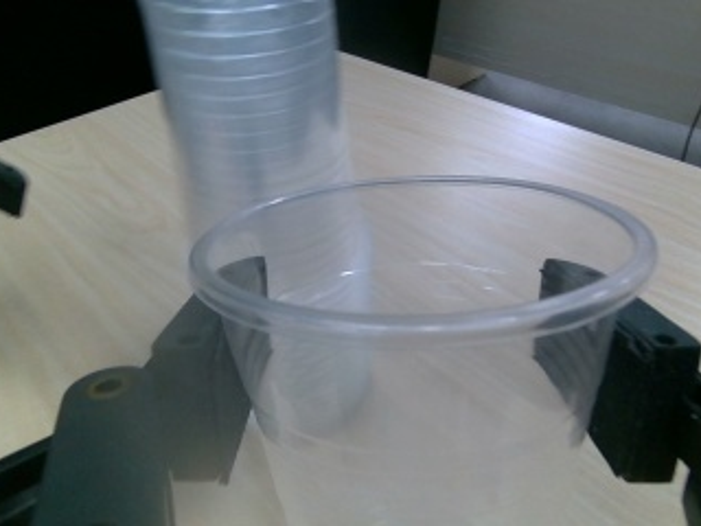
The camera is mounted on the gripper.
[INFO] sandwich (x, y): No sandwich visible
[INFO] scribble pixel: Can't see any scribble
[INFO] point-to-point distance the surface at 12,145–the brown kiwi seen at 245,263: Not in view
